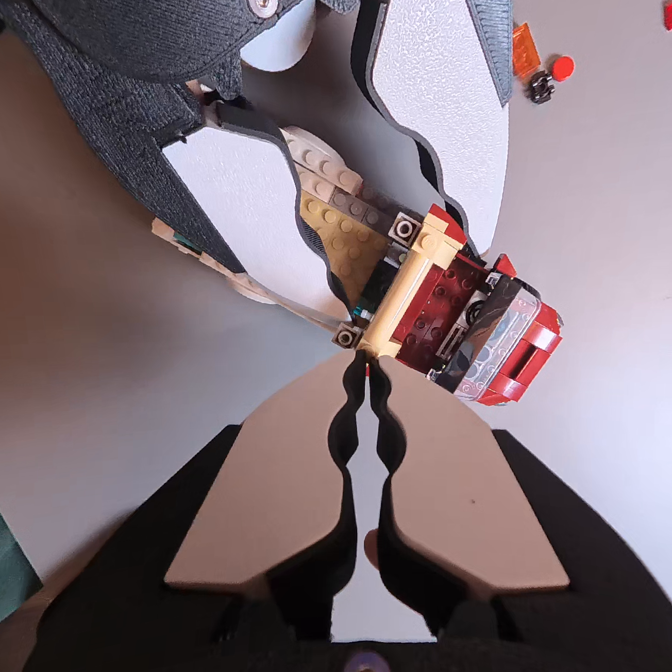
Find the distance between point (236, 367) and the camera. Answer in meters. About 0.229 m
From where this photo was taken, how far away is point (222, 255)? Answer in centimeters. About 13.2 cm
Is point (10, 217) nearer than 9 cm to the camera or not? No
